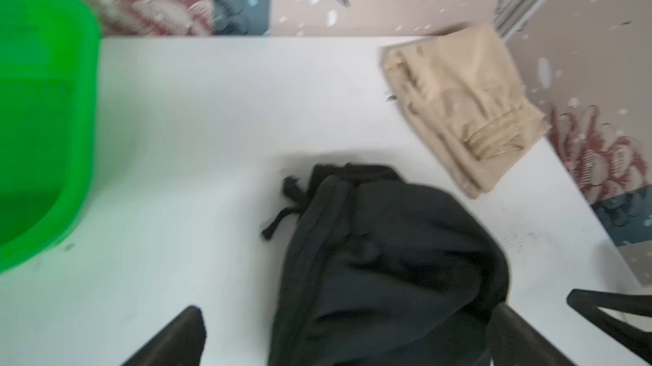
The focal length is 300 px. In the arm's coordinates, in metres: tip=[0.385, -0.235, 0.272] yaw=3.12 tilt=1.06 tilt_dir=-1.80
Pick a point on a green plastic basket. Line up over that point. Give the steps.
Green plastic basket: pixel (13, 33)
Going straight down, the gripper lands at: (256, 341)
Gap right in the picture ≈ -0.290 m
Gap up in the picture ≈ 0.257 m
Picture right, in the arm's axes = (cos(yaw), sin(yaw)) = (cos(3.12), sin(3.12)) = (-1.000, 0.022)
Picture up, in the arm's axes = (-sin(yaw), cos(yaw)) = (-0.022, -1.000)
Move = gap right × picture right + gap up × picture up = -0.290 × (-1.000, 0.022) + 0.257 × (-0.022, -1.000) = (0.284, -0.263) m
Goal = tip + move = (0.385, -0.235) + (0.284, -0.263) = (0.669, -0.498) m
Length of the move = √(0.284² + (-0.263)²) = 0.387 m
Lined up before moving (within 0.02 m)? 0.387 ≥ 0.02, so no
